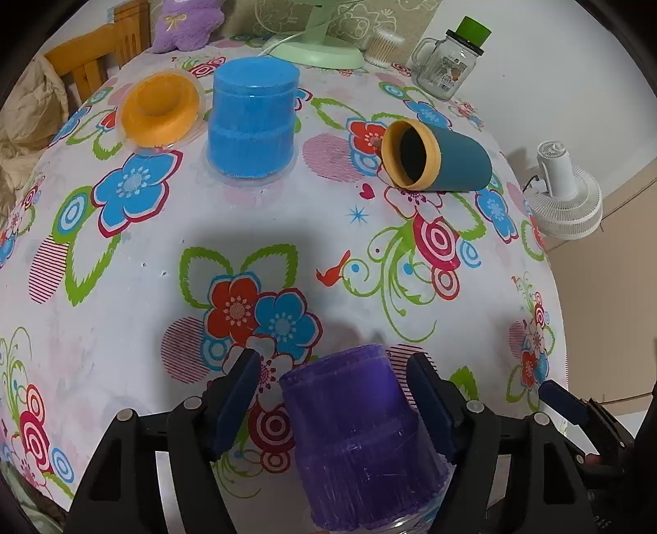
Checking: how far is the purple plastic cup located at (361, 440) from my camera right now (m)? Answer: 0.085 m
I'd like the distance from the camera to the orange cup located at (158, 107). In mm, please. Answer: 160 mm
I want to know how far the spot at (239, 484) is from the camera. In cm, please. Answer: 10.6 cm
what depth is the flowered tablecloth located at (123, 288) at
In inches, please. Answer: 4.8 in
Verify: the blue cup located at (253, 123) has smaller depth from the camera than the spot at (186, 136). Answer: Yes
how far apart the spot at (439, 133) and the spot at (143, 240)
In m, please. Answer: 0.241 m
